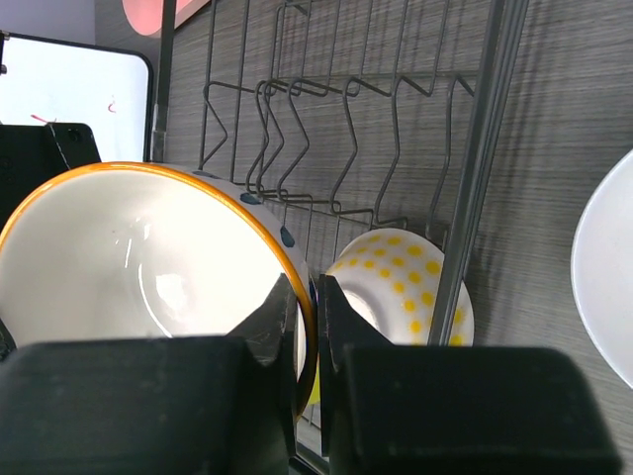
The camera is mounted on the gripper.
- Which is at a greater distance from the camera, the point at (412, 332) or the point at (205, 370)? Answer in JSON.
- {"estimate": "point at (412, 332)"}
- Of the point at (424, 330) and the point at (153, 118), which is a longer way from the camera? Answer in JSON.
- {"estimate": "point at (153, 118)"}
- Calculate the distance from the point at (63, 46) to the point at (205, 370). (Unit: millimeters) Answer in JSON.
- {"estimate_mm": 621}
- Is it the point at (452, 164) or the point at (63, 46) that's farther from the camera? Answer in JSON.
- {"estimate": "point at (63, 46)"}
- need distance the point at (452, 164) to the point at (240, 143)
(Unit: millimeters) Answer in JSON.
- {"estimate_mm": 238}
